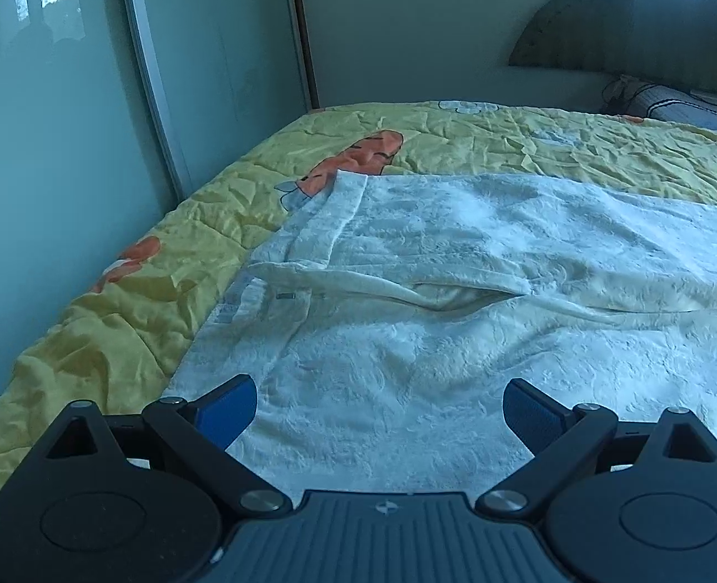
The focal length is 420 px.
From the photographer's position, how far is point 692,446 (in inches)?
2.56

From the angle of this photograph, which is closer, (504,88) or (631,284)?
(631,284)

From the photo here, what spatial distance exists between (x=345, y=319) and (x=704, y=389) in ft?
0.73

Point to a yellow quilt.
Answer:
(157, 289)

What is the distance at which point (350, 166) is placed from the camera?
18.77 inches

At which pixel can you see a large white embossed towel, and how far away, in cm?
[446, 333], 23.4 cm

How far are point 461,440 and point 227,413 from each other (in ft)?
0.34

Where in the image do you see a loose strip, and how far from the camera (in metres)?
(501,244), 0.275 metres

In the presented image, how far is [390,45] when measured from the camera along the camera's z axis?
1.29 meters

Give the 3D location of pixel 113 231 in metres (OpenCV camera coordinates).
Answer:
(-0.519, -0.123, 0.758)

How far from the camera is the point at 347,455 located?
186 millimetres

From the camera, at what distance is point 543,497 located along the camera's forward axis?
5.9 cm

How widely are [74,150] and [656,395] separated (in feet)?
2.96

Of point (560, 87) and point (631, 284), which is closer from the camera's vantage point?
point (631, 284)

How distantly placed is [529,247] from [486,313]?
7.6 cm

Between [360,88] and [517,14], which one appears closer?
[517,14]

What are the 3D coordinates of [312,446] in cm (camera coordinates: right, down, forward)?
(-2.3, 7.6, 19.3)

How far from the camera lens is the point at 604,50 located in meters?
1.03

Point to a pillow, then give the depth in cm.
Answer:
(696, 103), 80.0 cm

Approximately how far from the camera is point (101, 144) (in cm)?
68.8

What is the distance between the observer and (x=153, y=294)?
31.5 centimetres
